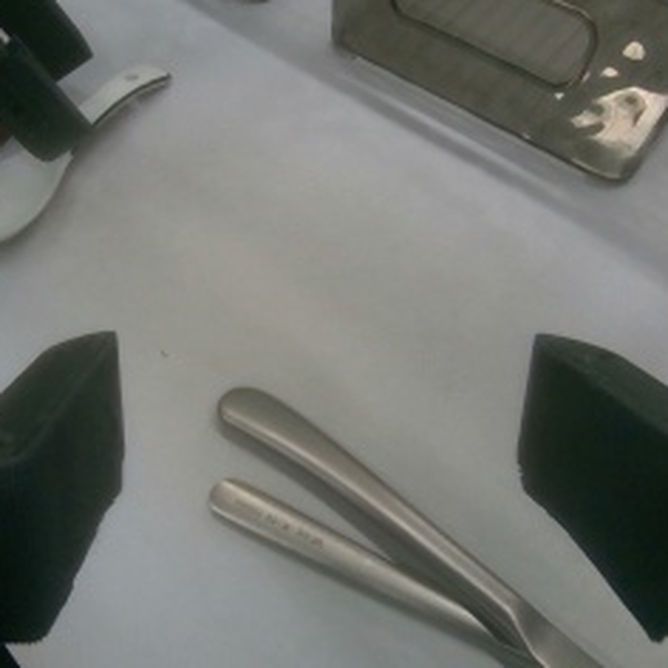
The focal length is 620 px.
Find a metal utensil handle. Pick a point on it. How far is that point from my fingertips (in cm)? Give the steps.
Where the fingertips would meet: pixel (313, 365), depth ~ 11.2 cm
Metal utensil handle: pixel (239, 505), depth ~ 19.3 cm
Forward = object depth - fingertip depth = 19.3 - 11.2 = 8.1 cm
Right of the fingertips ~ -1.7 cm
Down from the fingertips ~ 4.9 cm
Straight-line distance = sqrt(forward**2 + right**2 + down**2) = sqrt(8.1**2 + (-1.7)**2 + 4.9**2) = 9.6 cm
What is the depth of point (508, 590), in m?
0.17
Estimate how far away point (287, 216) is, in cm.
24.9
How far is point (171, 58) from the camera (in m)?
0.30
